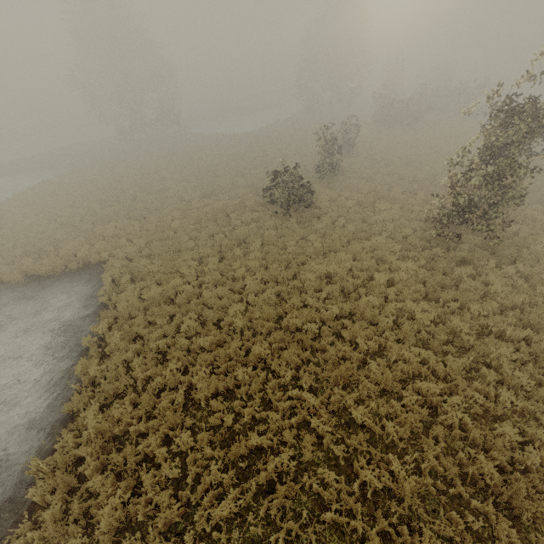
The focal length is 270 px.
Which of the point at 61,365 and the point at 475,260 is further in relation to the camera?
the point at 475,260

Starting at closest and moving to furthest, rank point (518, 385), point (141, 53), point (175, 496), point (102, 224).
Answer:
point (175, 496) < point (518, 385) < point (102, 224) < point (141, 53)

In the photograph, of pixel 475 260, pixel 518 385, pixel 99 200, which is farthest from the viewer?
pixel 99 200

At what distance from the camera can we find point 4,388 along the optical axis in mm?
9305

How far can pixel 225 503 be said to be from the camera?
5777 millimetres

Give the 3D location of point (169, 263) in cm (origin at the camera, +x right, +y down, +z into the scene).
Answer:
(-489, -43, 1299)

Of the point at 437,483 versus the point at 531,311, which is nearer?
the point at 437,483

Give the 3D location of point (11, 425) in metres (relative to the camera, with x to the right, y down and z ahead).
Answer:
(-7.82, 4.61, 8.16)

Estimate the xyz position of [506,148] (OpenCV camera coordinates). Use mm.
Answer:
(8596, -4540, 9984)

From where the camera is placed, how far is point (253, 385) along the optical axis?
779cm

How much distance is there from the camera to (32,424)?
8055mm

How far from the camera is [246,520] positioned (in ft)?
18.7

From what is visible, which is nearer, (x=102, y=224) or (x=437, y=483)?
(x=437, y=483)

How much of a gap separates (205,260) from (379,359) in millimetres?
9150

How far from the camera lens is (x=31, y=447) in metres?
7.51

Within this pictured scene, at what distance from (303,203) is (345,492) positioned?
14.0 meters

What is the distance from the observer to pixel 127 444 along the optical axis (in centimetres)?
664

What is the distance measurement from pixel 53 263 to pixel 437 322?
18927mm

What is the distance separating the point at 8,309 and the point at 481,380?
62.1ft
